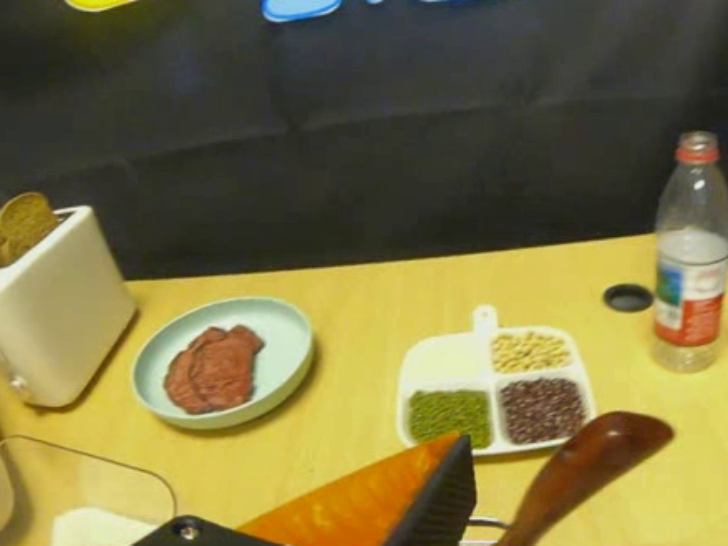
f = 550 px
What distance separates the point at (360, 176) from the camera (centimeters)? about 76.0 centimeters
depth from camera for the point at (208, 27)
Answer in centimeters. about 70.0 centimeters
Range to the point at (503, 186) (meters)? about 0.728 meters
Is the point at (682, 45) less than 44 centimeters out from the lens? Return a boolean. false
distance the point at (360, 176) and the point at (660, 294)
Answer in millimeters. about 486 millimeters
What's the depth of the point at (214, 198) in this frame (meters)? about 0.812 meters
